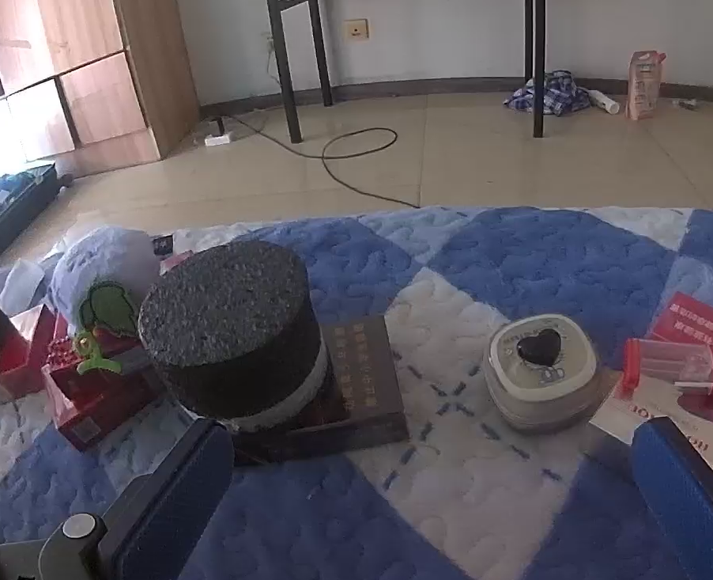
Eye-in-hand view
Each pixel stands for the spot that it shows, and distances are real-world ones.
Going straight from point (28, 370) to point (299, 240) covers 0.7 feet.
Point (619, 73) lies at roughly 5.7 feet from the camera.
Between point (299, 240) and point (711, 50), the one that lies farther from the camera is point (711, 50).
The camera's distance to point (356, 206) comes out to 4.5 feet.
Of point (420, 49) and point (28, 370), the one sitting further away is point (420, 49).
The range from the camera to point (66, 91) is 5.4 feet.
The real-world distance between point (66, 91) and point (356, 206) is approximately 4.5 feet.
